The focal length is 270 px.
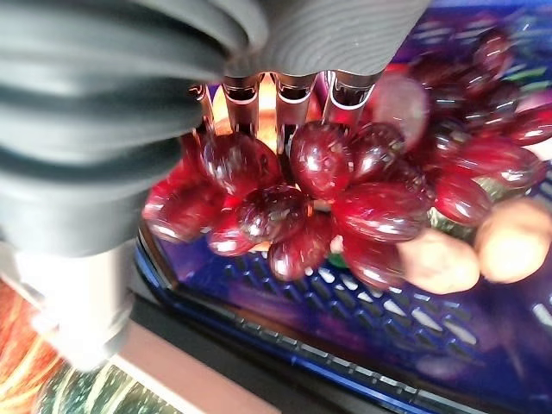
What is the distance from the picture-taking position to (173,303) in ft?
1.057

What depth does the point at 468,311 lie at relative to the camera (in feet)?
1.008

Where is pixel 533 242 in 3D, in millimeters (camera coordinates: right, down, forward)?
(283, 24, 282)

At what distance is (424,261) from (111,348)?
1.045ft

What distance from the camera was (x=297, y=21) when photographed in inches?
2.43

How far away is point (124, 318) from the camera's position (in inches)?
4.60

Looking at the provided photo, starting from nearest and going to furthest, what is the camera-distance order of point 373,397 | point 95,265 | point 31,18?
point 31,18 < point 95,265 < point 373,397

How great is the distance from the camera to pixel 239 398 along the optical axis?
23.3 centimetres

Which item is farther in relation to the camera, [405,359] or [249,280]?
[249,280]

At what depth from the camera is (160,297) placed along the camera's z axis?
0.328 m

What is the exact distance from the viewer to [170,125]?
2.14 inches

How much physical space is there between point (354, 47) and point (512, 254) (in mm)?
337

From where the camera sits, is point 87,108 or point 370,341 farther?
point 370,341

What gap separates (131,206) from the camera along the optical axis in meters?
0.065

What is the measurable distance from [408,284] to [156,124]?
372 millimetres

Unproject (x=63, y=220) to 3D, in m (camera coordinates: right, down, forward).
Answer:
(-0.044, 0.000, 0.060)

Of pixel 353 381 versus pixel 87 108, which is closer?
pixel 87 108

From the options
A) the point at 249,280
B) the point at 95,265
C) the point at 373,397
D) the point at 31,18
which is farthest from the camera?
the point at 249,280

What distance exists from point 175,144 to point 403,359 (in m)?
0.313

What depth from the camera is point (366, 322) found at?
0.314 meters

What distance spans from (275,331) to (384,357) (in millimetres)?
114

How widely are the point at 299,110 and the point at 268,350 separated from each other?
246 millimetres

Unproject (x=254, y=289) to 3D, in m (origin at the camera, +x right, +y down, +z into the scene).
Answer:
(-0.011, 0.091, 0.354)
